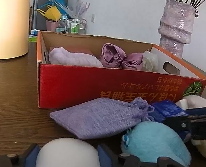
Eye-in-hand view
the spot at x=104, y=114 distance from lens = 19.3 centimeters
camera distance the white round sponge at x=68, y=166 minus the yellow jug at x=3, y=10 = -22.0 centimeters
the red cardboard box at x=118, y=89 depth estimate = 26.6 centimeters
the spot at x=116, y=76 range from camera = 25.3 centimeters
